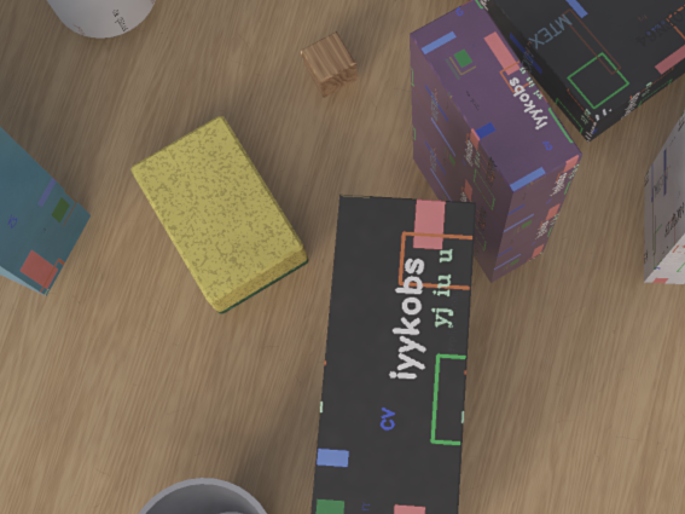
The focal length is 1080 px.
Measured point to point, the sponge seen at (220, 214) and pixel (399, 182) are 5 in apart.
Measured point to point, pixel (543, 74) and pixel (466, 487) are 10 in apart.
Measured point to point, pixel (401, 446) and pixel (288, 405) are 8 in apart.
